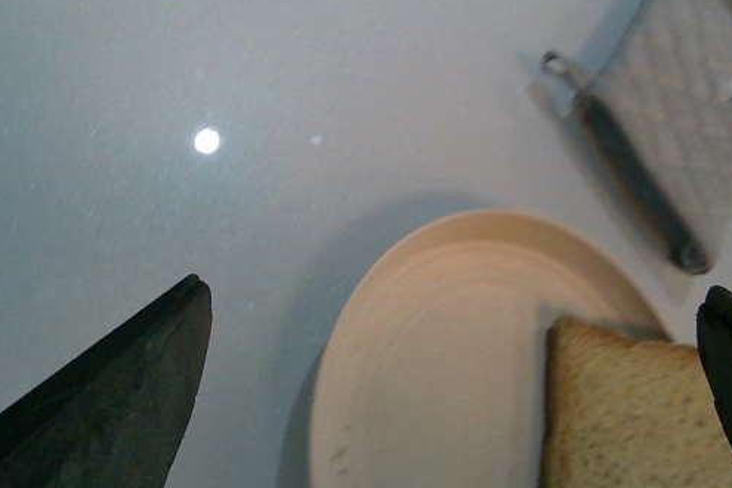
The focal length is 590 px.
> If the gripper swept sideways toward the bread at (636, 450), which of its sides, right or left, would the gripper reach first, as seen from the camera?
left
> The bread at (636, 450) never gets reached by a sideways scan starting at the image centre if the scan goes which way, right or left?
left
